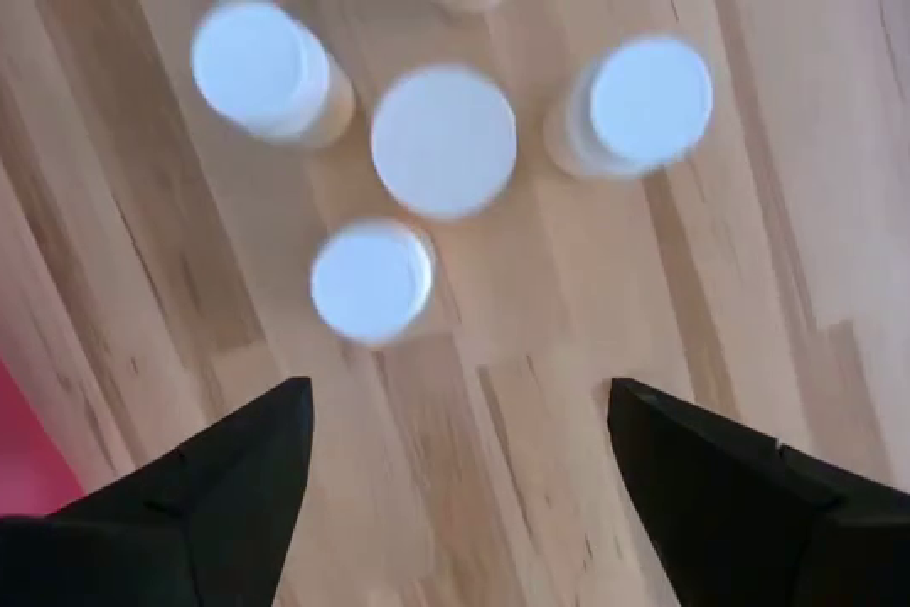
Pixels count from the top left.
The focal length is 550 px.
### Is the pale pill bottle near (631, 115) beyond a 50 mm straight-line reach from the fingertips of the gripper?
Yes.

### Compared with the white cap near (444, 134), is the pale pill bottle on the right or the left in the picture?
Right.

